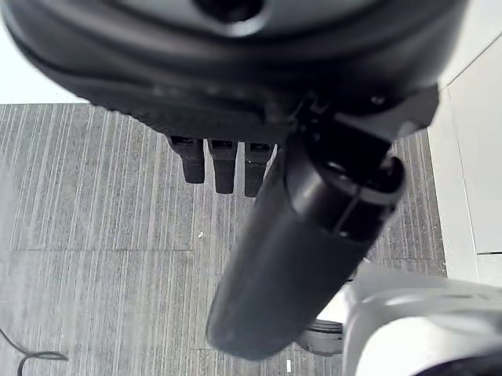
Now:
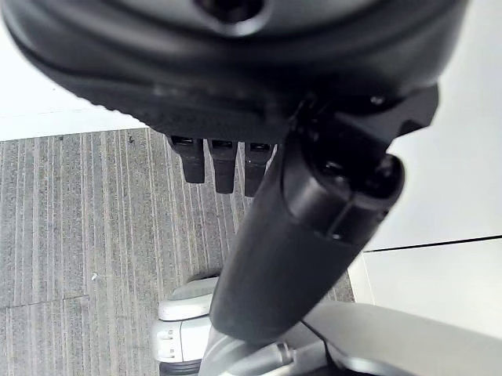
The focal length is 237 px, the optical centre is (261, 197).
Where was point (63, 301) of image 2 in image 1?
[173, 252]
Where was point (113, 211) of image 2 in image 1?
hidden
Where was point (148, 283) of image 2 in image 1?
hidden
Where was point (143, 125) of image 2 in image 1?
hidden
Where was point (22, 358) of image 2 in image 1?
[132, 296]
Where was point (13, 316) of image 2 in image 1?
[129, 258]
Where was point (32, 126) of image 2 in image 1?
hidden
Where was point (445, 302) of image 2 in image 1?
out of view
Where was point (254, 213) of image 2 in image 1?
on the gripper
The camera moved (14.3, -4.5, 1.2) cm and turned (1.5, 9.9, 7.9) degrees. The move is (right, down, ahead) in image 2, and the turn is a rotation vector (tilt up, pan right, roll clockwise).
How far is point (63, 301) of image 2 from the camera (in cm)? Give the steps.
In image 1: (173, 252)
Lens distortion: small
With the camera's turn undone = (173, 252) rotated by (-1.5, -9.9, -7.9) degrees = (132, 279)
Parallax in x = 132 - 63 = 69 px
Pixels from centre = 132 - 261 = -129 px
Depth = (focal length * move right - pixels from centre * move ahead) / parallax = (237 * 14.3 - (-129) * 1.2) / 69 = (3389.1 - (-154.8)) / 69 = 3543.9 / 69 = 51.4 cm
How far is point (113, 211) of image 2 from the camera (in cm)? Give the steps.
In image 1: hidden, so can't triangulate
Depth by eye: about 57.5 cm
